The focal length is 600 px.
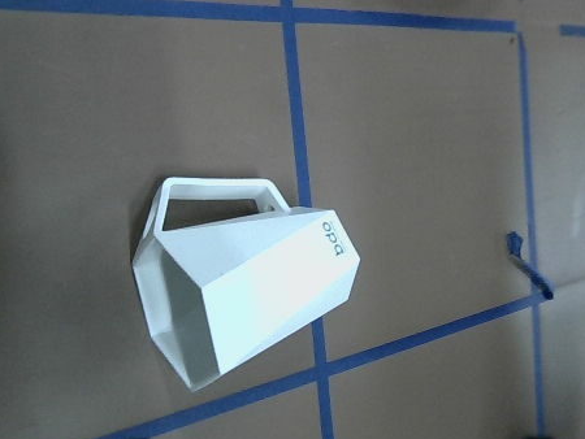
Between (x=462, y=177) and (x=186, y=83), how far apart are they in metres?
0.242

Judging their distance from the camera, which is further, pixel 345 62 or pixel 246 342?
pixel 345 62

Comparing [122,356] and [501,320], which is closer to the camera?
[122,356]

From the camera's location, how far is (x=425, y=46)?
1.493 feet

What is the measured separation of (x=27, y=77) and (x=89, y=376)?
6.26 inches

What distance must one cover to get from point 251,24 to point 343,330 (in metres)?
0.213

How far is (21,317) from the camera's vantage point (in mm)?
304

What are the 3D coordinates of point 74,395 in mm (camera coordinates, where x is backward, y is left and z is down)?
(-319, 116, 94)

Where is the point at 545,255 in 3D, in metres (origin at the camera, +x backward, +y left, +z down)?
(-0.547, -0.230, 0.033)

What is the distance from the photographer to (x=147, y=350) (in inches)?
13.41

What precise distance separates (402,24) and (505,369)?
303mm

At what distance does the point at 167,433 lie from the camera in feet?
1.145

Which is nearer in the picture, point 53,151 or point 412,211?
point 53,151

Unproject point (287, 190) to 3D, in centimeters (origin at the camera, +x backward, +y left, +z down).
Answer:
(-39.1, 0.3, -1.9)

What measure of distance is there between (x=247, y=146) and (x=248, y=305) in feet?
0.391

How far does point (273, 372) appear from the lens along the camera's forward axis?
0.388m

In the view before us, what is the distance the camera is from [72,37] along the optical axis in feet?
1.030

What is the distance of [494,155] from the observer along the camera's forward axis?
0.503 metres

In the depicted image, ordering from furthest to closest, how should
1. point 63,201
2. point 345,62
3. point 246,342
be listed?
point 345,62 → point 63,201 → point 246,342

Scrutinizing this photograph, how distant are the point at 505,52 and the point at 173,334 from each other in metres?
0.365

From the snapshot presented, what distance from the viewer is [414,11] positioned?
447 mm

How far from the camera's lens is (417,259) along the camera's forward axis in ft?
1.500

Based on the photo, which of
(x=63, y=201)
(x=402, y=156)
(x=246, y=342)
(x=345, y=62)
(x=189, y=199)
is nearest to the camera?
(x=246, y=342)
